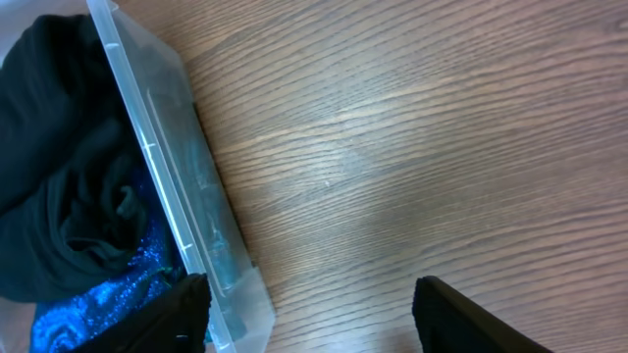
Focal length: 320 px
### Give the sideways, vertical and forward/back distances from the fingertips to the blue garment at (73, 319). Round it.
20 centimeters to the left / 15 centimeters down / 12 centimeters forward.

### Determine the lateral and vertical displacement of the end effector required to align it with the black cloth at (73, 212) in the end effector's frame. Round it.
18 centimeters to the left / 5 centimeters down.

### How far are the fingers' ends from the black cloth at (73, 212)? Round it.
23 centimeters.

